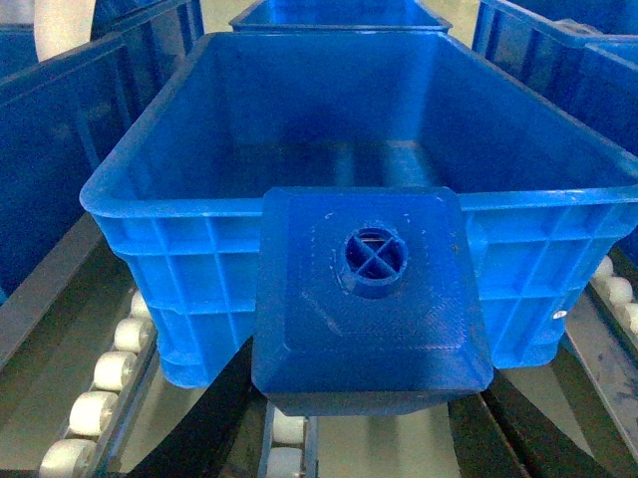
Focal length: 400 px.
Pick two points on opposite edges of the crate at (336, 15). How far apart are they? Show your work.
Physical span ~ 31.7 cm
Endpoints: (239, 15), (440, 16)
Apparent span = sqrt((440 - 239)**2 + (16 - 15)**2) = 201 px
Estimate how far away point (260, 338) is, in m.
0.070
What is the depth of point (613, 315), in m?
0.382
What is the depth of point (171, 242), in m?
0.209
